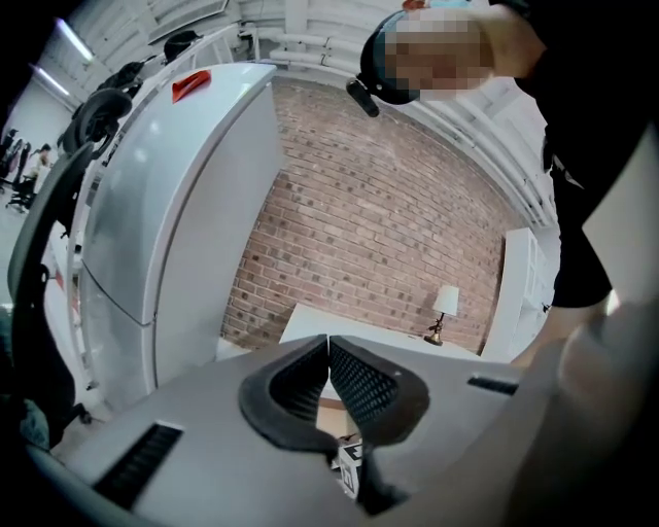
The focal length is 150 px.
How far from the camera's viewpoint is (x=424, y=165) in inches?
40.65

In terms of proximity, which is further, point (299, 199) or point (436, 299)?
point (436, 299)

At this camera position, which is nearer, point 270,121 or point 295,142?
point 270,121

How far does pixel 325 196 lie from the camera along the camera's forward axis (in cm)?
91.5

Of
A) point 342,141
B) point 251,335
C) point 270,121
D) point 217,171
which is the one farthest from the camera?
point 342,141

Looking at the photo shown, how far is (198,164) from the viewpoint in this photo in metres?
0.283

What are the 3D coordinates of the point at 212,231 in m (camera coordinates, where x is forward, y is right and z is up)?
(0.462, -0.411, 0.106)

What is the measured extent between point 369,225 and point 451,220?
74.6 centimetres

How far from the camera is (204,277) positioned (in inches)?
19.43

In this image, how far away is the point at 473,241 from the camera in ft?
3.524

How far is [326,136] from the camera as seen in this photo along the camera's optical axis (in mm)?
930

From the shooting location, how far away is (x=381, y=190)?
38.01 inches

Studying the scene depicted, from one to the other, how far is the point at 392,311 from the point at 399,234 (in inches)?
20.07

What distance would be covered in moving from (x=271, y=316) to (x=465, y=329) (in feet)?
5.119

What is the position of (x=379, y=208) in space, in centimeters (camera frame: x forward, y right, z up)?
(95.8, 32.0, 34.6)

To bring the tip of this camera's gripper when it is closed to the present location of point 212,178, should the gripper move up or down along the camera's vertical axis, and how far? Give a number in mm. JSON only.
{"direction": "up", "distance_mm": 298}

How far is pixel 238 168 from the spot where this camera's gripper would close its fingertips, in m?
0.620

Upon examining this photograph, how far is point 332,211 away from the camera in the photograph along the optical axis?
91.6 cm

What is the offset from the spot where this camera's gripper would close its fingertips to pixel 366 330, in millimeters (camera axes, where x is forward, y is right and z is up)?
(689, 188, -330)

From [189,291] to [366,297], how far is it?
871 millimetres

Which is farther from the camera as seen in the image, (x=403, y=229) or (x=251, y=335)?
(x=403, y=229)

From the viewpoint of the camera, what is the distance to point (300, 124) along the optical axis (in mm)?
907

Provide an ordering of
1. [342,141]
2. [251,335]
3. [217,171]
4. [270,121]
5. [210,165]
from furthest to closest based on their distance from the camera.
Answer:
[342,141]
[251,335]
[270,121]
[217,171]
[210,165]

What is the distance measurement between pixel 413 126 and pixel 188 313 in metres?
2.010

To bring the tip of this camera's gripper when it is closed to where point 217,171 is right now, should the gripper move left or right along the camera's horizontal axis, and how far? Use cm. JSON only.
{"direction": "left", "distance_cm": 34.5}

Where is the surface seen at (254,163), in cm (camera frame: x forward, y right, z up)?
(54.3, -31.2, 40.8)

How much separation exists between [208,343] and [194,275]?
1.487 ft
